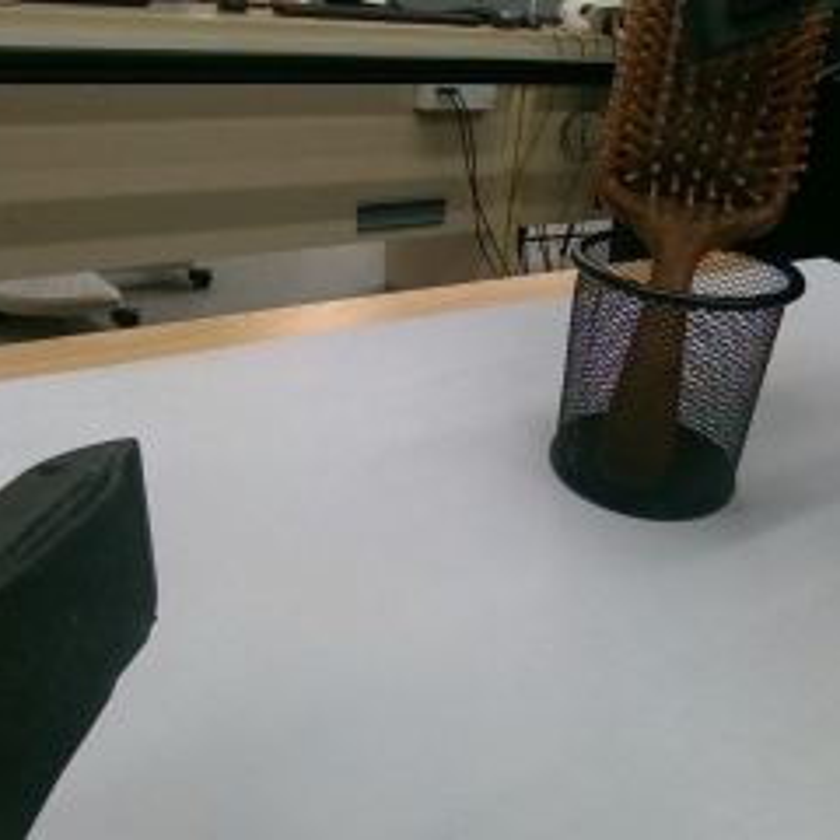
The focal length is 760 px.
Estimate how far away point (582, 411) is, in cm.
31.5
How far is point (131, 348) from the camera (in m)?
0.45
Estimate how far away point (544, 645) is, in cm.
24.8
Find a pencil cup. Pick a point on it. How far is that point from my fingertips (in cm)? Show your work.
Where the fingertips would meet: at (492, 470), depth ≈ 11.4 cm
Pencil cup: at (666, 348), depth ≈ 27.9 cm
Ahead = object depth - fingertip depth = 27.9 - 11.4 = 16.5 cm
Right of the fingertips ≈ 7.8 cm
Down from the fingertips ≈ -3.4 cm
Distance = sqrt(ahead^2 + right^2 + down^2) = sqrt(16.5^2 + 7.8^2 + (-3.4)^2) = 18.6 cm
